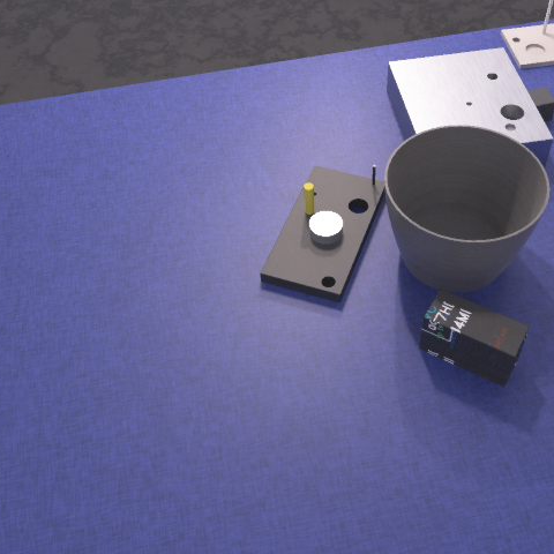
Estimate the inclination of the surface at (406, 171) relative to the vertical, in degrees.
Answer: 10 degrees
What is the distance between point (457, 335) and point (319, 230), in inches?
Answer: 9.3 inches
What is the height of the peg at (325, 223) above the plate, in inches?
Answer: 0.6 inches
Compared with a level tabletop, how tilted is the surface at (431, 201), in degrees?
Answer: 73 degrees
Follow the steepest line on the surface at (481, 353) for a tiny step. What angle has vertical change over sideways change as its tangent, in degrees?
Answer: 90 degrees
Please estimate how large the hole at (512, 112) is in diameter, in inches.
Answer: 1.3 inches
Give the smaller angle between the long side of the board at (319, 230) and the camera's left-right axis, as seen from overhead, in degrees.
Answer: 69 degrees
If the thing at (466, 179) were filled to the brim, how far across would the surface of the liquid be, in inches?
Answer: 7.3 inches
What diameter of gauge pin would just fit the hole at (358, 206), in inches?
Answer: 1.1 inches
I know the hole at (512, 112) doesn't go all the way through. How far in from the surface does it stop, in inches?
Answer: 0.9 inches
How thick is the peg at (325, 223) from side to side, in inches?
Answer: 1.7 inches
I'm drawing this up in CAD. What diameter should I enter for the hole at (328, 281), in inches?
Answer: 0.7 inches
